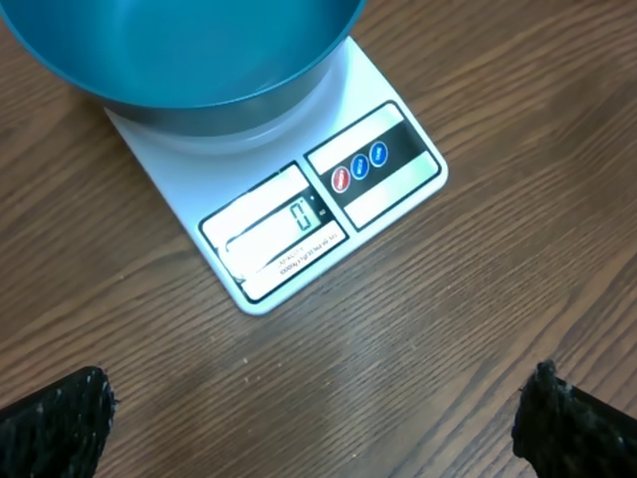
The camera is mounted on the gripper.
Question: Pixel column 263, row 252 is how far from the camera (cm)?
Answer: Approximately 24.2 cm.

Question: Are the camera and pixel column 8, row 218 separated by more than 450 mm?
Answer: No

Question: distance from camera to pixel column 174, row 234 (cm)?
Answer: Depth: 26.0 cm.

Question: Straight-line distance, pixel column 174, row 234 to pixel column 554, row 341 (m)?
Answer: approx 0.239 m

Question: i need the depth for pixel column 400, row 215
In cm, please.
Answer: Close to 25.7 cm.

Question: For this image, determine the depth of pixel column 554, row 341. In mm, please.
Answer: Around 259 mm.

